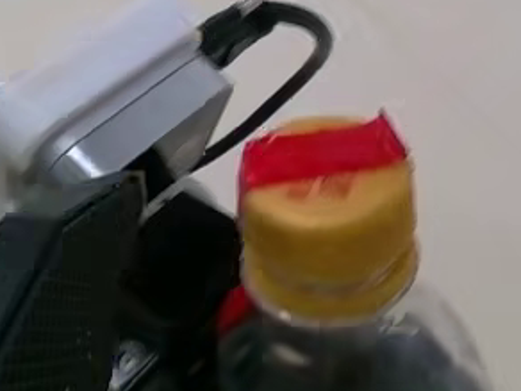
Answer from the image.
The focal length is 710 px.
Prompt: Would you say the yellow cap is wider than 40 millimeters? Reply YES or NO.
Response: NO.

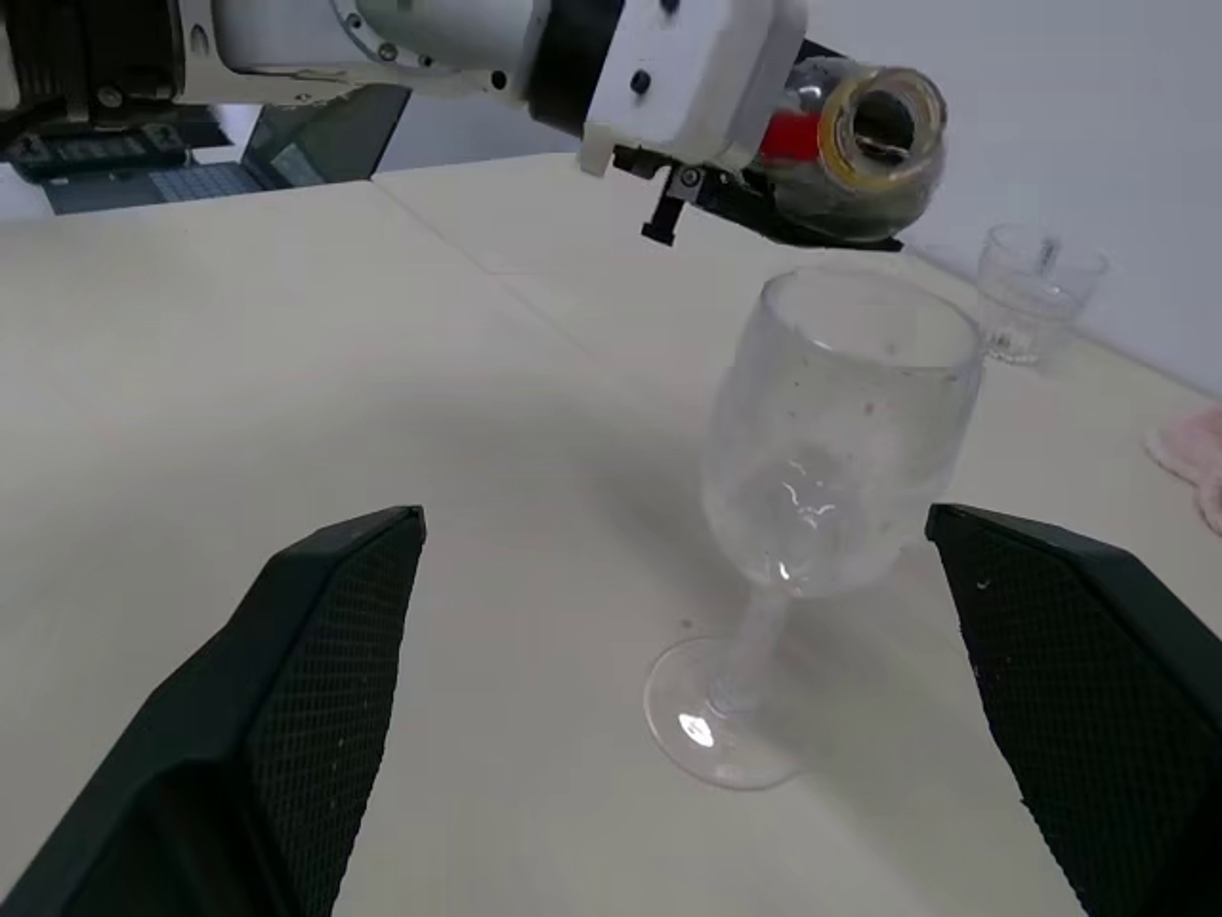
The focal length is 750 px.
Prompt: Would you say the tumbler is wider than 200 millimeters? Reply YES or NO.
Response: NO.

